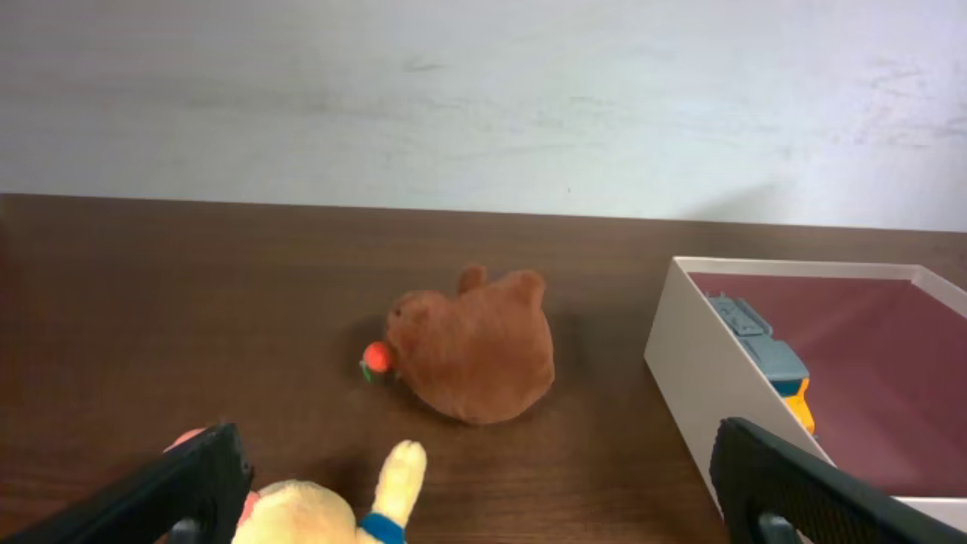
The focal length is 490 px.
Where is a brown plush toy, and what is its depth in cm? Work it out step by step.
Pixel: (472, 348)
Endpoints: (410, 293), (551, 382)
Apparent size = sqrt((551 - 410)**2 + (382 - 293)**2) = 167 px
Physical size ~ 10.8 cm
Distance = focal length * physical size / apparent size = 490 * 10.8 / 167 = 31.7 cm
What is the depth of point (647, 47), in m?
0.542
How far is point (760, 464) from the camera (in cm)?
8.0
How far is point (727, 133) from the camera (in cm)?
59.4
